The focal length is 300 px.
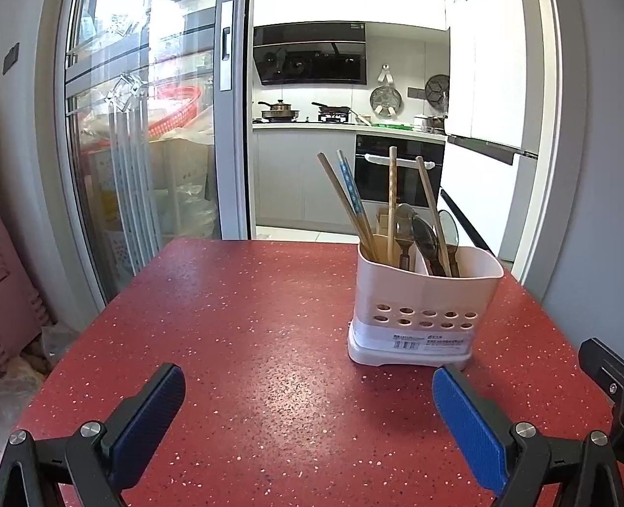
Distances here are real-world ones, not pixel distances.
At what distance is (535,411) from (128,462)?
0.379m

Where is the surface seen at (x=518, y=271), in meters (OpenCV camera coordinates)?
(0.442, 0.029, 0.534)

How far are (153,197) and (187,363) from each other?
599 millimetres

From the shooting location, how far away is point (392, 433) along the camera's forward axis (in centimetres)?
24.0

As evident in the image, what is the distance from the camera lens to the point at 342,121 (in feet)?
6.750

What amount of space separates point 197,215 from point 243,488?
2.545 ft

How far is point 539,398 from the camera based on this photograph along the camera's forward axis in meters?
0.254

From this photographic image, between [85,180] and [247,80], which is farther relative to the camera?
[85,180]

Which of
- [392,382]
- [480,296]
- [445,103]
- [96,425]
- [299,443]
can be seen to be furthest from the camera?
[445,103]

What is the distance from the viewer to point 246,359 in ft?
1.087

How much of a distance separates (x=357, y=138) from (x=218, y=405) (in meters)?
1.871

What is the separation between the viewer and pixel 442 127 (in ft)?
6.338

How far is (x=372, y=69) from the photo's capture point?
2034mm

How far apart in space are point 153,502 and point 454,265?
390 mm

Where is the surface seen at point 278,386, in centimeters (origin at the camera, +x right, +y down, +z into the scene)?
(-3.6, 14.1, 29.6)

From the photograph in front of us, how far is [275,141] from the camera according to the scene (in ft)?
6.478

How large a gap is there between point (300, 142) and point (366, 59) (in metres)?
0.919

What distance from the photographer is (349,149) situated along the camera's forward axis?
6.220ft

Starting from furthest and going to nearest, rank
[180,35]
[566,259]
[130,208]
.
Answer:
[130,208], [180,35], [566,259]

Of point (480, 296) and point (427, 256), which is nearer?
point (480, 296)

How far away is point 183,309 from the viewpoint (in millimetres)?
416

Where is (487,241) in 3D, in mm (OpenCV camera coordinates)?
(488, -43, 737)

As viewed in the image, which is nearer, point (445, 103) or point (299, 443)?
point (299, 443)
